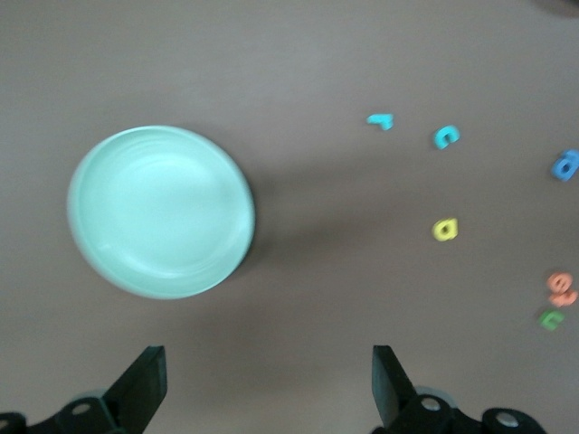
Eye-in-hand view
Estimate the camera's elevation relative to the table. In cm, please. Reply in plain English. It's 40.7 cm up.
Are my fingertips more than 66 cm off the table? No
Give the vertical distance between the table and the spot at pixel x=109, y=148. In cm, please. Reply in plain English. It's 1.7 cm up.
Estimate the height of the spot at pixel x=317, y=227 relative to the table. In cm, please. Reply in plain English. It's 0.0 cm up.
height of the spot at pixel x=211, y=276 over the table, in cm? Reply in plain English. It's 2.0 cm up.
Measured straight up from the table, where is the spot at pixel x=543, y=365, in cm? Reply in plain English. Its height is 0.0 cm.
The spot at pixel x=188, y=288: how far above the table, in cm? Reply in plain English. Its height is 2.1 cm.
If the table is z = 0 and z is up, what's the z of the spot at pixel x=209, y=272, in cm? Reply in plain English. It's 1.6 cm up.
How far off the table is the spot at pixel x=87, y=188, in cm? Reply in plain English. Its height is 1.6 cm.
